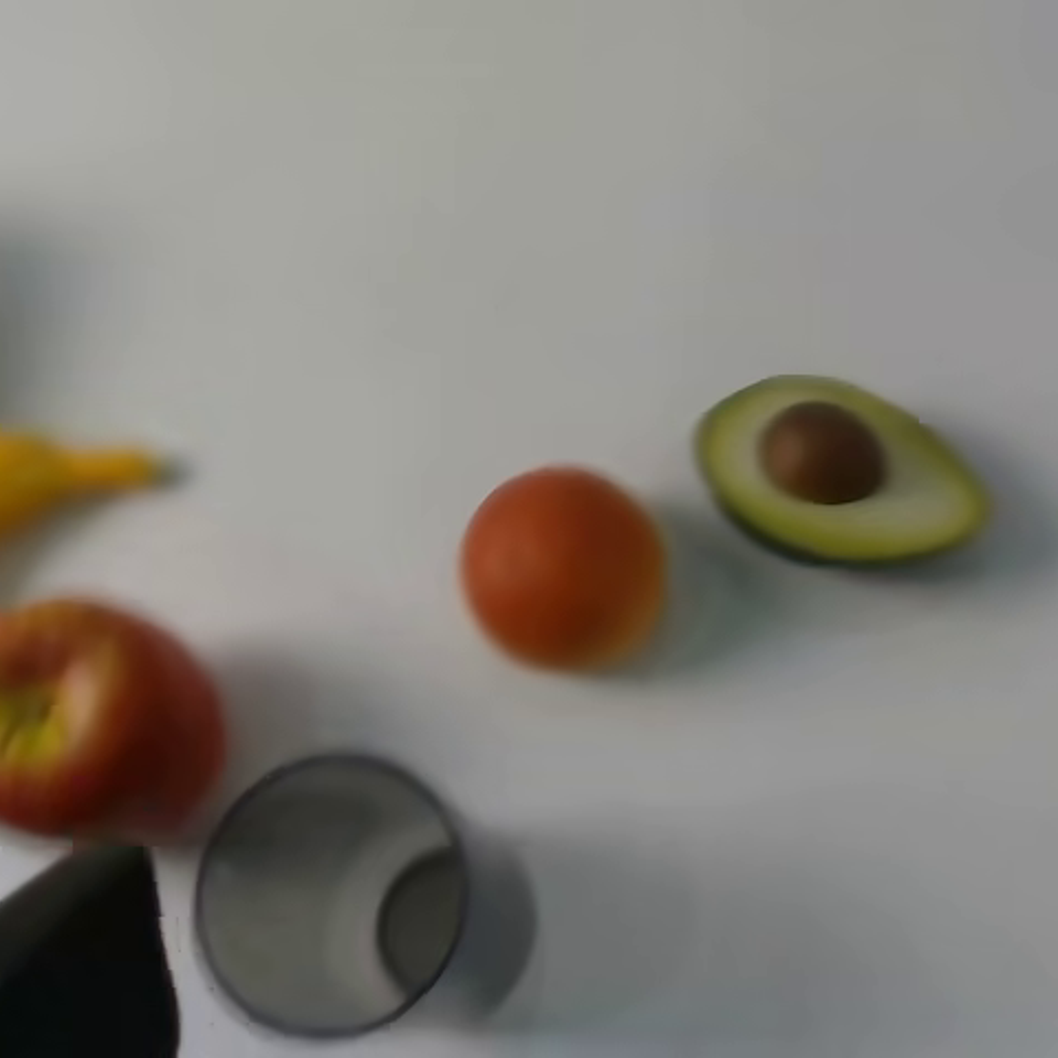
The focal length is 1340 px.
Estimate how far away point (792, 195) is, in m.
0.49
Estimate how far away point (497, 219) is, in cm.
50.0
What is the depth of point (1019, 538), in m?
0.44
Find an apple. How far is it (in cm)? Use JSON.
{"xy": [76, 717], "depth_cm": 37.2}
